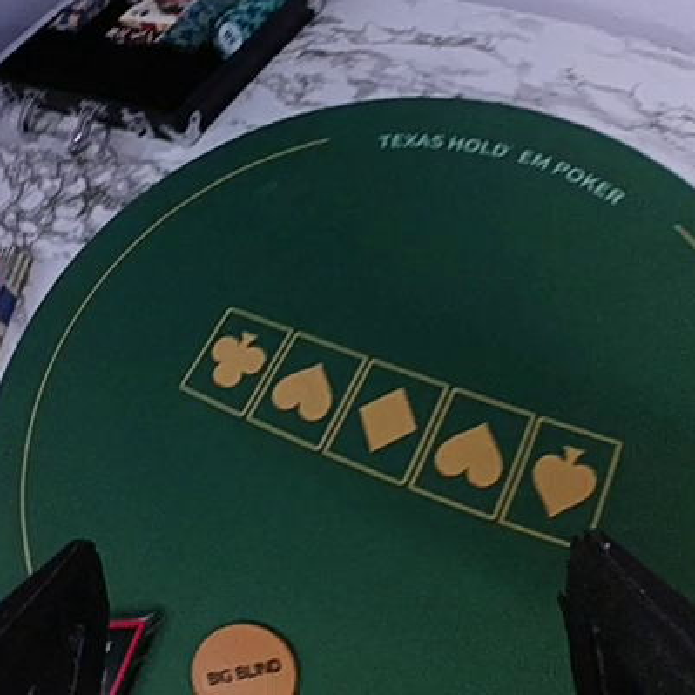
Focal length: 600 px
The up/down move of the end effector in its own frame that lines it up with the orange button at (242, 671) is 0.170 metres down.
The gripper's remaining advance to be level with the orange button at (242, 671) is 0.063 metres.
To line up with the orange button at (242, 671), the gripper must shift left.
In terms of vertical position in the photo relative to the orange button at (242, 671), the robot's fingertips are further up.
